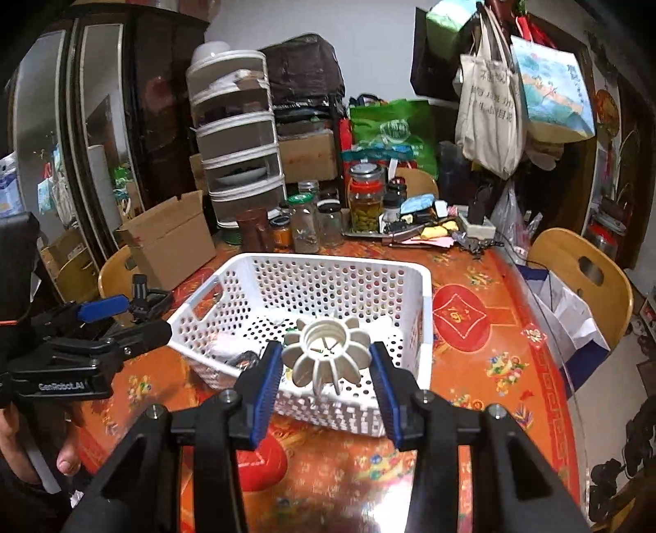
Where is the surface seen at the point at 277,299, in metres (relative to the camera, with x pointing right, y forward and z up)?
(-0.083, 0.432, -0.031)

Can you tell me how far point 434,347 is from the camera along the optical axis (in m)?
0.35

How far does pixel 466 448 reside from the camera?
0.22m

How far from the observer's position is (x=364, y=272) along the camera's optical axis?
0.35 m

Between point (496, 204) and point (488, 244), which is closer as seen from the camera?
point (488, 244)

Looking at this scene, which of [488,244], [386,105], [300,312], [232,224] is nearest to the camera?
[300,312]

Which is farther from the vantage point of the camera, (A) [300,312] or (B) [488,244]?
(B) [488,244]

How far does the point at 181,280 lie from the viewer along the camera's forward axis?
585mm

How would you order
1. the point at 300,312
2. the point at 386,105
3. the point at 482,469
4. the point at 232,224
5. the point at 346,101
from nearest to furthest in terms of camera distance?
the point at 482,469 → the point at 300,312 → the point at 232,224 → the point at 386,105 → the point at 346,101

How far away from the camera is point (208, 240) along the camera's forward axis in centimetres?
64.6

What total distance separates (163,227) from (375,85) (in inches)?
48.54

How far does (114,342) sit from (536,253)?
2.762 feet

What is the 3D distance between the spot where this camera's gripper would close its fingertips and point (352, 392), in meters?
0.20

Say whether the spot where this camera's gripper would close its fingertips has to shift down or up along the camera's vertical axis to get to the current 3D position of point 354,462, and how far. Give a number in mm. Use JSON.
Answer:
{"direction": "down", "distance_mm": 169}

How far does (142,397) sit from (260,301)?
283 mm

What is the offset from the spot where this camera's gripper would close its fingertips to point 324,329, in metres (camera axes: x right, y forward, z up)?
(-0.001, -0.011, 0.014)

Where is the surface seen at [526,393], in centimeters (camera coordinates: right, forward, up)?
(28.7, 24.6, -15.9)

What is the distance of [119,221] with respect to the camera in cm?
106.9

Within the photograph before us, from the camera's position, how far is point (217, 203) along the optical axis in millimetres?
677

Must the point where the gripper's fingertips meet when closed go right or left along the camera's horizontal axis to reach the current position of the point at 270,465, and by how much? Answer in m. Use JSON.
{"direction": "left", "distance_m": 0.066}

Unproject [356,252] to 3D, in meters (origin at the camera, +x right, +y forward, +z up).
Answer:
(0.077, 0.613, 0.071)

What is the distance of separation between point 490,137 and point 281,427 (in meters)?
0.89

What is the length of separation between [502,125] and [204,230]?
92.1 centimetres

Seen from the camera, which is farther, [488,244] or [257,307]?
[488,244]

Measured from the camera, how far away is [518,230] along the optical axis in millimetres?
656

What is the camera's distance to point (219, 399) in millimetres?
71

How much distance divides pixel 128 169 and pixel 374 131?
165.3cm
